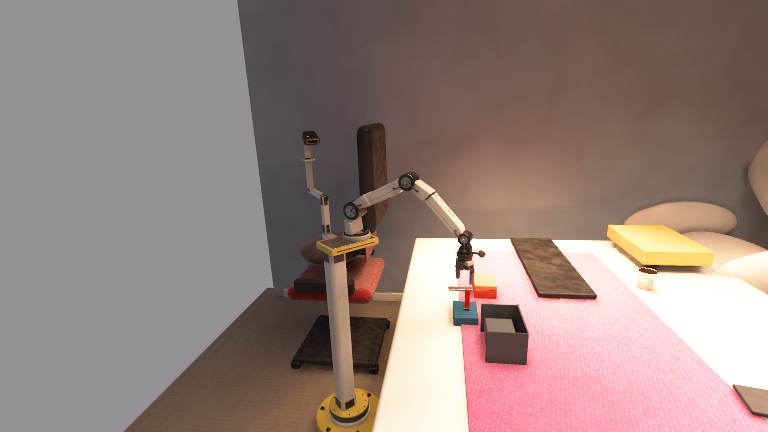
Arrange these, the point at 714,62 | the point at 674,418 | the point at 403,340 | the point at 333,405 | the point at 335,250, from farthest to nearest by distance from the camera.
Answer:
the point at 714,62, the point at 333,405, the point at 335,250, the point at 403,340, the point at 674,418

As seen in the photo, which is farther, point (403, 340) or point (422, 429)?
point (403, 340)

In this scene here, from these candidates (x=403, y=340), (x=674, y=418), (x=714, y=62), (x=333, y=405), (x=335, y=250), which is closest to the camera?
(x=674, y=418)

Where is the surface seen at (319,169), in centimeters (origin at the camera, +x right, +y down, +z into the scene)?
(-53.1, -38.3, 310.6)

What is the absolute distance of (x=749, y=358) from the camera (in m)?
1.285

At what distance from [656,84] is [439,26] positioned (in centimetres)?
153.6

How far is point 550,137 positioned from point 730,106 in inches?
45.16

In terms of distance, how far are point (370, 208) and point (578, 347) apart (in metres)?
1.201

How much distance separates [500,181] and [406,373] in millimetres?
1993

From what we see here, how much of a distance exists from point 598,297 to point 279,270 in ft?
8.438

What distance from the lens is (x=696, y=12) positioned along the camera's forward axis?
7.982 feet

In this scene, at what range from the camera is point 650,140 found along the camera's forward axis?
2.672m

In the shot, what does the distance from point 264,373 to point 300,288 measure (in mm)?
690

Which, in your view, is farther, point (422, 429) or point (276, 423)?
point (276, 423)

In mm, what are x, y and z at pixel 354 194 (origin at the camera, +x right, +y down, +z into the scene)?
(-244, -178, 3117)

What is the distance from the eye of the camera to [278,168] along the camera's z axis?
3.158 m

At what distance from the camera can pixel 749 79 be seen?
2486 millimetres

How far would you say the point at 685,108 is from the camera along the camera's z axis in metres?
2.587

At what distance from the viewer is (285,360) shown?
2572 millimetres

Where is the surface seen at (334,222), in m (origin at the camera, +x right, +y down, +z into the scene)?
(-0.421, 0.055, 3.211)

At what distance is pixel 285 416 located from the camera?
6.865ft

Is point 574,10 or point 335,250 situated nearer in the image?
point 335,250

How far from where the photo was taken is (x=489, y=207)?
2975 millimetres
